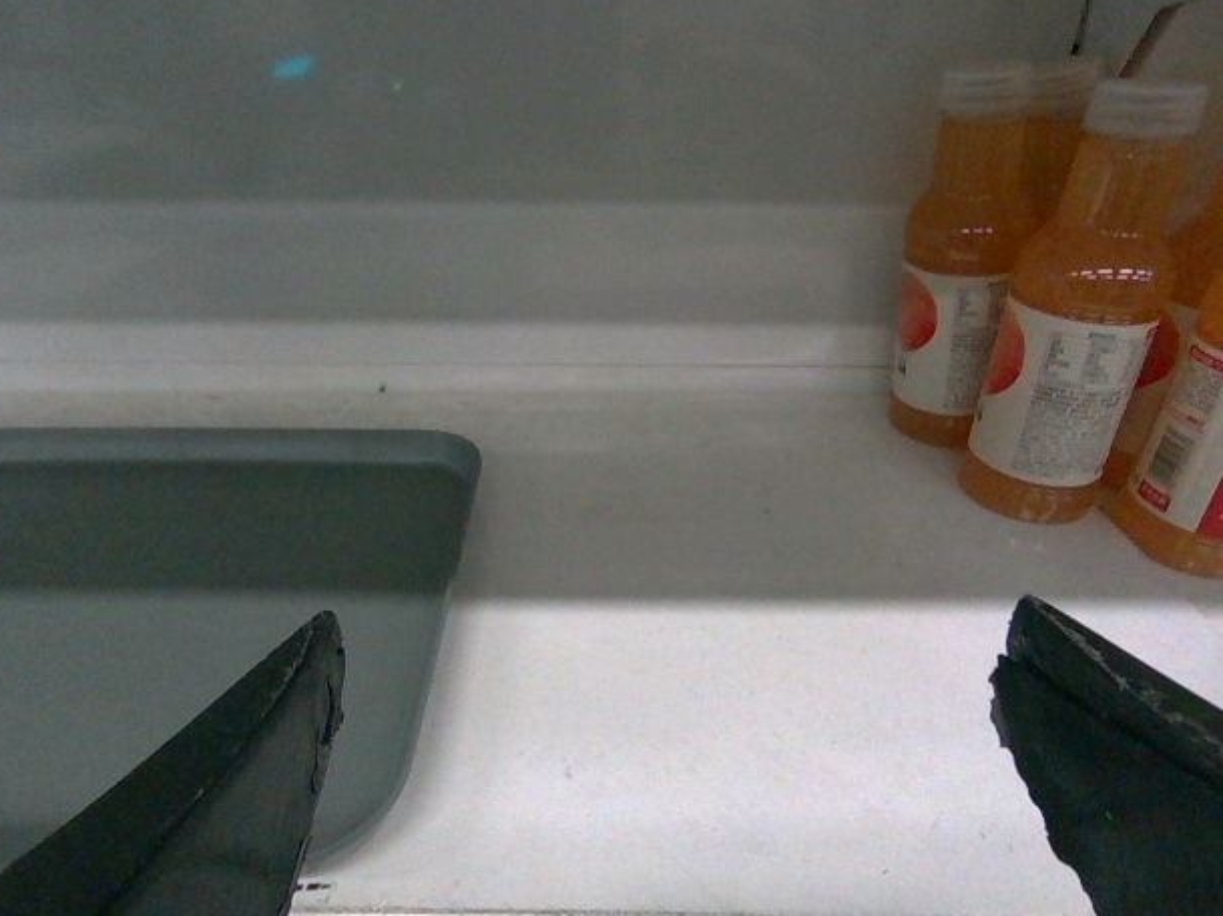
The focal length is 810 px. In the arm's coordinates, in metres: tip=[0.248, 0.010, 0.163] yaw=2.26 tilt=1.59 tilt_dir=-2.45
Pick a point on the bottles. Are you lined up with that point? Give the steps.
Bottles: pixel (1061, 334)
Where the gripper would land if lowered straight down: below the picture
Error right in the picture ≈ 0.194 m
Error up in the picture ≈ 0.261 m
Picture right, in the arm's axes = (cos(yaw), sin(yaw)) = (cos(2.26), sin(2.26)) = (-0.636, 0.772)
Picture up, in the arm's axes = (-sin(yaw), cos(yaw)) = (-0.772, -0.636)
Move = error right × picture right + error up × picture up = 0.194 × (-0.636, 0.772) + 0.261 × (-0.772, -0.636) = (-0.325, -0.016) m
New position = tip + move = (0.248, 0.010) + (-0.325, -0.016) = (-0.077, -0.006) m
Length of the move = √((-0.325)² + (-0.016)²) = 0.325 m
Lined up (within 0.02 m)? 0.325 ≥ 0.02, so no
